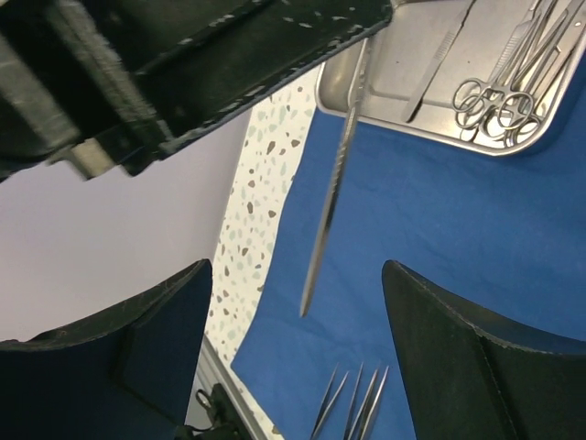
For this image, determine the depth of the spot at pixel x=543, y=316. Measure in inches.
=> about 9.9 inches
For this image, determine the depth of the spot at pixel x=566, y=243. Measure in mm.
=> about 243 millimeters
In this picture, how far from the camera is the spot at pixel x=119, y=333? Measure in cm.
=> about 7.5 centimeters
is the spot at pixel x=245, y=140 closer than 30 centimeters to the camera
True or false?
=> false
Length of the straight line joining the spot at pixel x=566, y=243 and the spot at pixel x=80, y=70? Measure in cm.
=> about 28.7 centimeters
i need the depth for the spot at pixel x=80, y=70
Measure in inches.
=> about 3.8 inches
